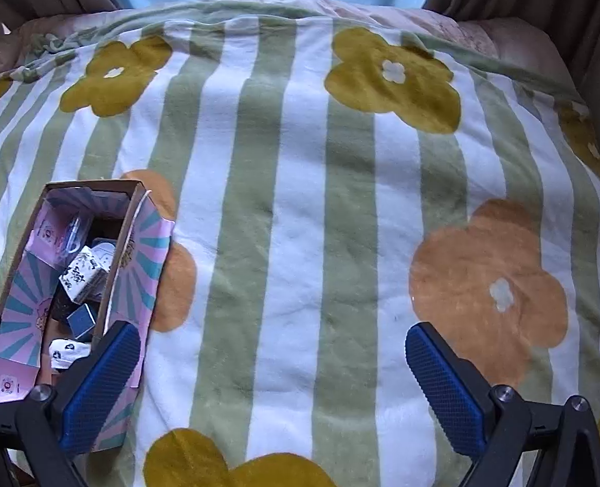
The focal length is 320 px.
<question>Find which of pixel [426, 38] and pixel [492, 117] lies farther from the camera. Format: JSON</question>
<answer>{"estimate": "pixel [426, 38]"}</answer>
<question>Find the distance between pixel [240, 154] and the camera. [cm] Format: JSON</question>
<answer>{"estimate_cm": 45.5}</answer>
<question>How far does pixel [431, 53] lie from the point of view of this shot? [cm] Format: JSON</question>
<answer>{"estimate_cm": 51.2}</answer>
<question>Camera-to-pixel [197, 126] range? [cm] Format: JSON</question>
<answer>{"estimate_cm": 46.5}</answer>
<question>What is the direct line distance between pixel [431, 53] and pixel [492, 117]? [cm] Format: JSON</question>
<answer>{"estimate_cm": 19.4}</answer>
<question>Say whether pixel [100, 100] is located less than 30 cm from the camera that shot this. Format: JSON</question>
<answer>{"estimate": false}</answer>
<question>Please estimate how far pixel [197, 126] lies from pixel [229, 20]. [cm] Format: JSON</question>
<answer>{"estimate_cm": 29.0}</answer>
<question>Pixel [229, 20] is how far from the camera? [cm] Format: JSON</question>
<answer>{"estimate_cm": 53.0}</answer>
